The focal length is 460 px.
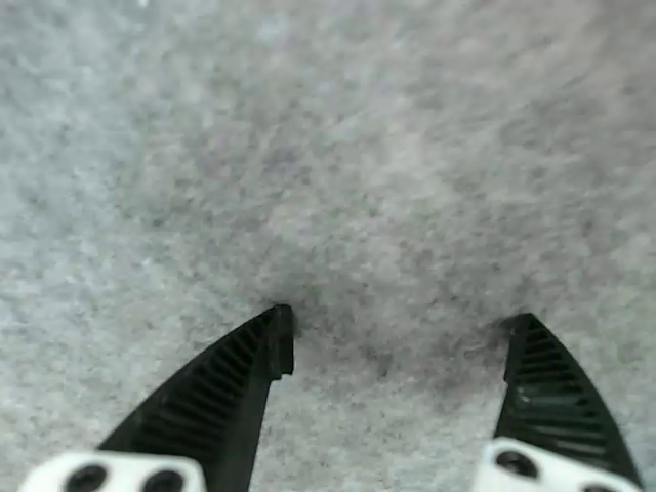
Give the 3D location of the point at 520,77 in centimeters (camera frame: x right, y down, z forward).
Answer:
(4.2, -3.5, 9.8)

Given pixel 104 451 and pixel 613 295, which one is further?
pixel 613 295

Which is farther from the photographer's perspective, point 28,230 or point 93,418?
point 93,418

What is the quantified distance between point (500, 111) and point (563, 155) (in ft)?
0.061

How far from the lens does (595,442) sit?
80 mm

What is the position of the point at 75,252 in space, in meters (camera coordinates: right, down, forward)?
(-0.065, 0.003, 0.125)

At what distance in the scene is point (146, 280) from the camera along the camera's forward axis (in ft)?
0.423

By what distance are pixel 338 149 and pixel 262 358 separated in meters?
0.052

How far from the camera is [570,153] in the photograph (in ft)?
0.346

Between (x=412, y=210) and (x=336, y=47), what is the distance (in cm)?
4.2

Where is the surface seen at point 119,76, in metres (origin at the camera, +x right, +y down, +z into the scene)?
(-0.043, -0.036, 0.101)

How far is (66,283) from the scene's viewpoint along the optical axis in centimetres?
13.0

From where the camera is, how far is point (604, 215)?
0.113 m

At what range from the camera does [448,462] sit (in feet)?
0.541

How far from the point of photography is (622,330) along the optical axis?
13.0 cm

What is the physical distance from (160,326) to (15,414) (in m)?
0.071

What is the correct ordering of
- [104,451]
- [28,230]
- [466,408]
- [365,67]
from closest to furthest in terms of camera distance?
[104,451], [365,67], [28,230], [466,408]

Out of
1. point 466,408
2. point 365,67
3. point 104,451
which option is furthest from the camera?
point 466,408

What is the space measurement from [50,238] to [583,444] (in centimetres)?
12.8

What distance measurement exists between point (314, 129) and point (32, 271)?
3.43 inches

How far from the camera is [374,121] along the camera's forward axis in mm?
104

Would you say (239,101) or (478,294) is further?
(478,294)

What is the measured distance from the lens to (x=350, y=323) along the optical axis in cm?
13.4
